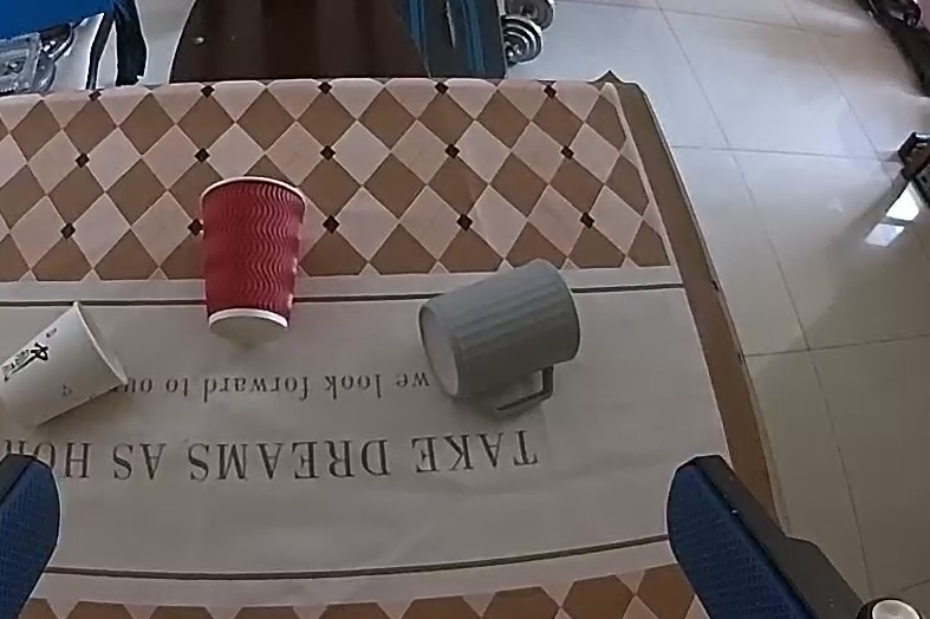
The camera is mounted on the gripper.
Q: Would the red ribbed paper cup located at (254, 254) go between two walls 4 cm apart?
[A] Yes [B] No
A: B
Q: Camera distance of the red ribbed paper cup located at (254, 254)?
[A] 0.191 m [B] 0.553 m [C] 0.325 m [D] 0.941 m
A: B
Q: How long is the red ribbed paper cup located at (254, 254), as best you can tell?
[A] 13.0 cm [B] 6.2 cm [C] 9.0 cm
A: A
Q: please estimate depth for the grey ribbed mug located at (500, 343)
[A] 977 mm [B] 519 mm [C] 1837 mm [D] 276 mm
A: B
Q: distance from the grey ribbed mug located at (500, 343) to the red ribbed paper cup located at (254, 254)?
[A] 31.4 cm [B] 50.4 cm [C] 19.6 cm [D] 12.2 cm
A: C
